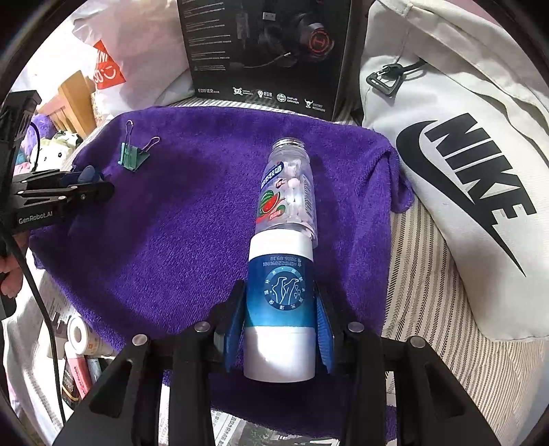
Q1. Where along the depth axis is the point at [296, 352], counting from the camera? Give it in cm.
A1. 8.1 cm or so.

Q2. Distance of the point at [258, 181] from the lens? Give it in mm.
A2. 166 mm.

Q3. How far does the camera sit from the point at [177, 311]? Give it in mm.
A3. The depth is 118 mm.

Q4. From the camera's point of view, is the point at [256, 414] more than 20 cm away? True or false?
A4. False

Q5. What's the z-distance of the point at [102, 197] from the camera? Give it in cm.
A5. That's 14.9 cm.

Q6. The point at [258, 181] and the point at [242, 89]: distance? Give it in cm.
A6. They're about 16.0 cm apart.

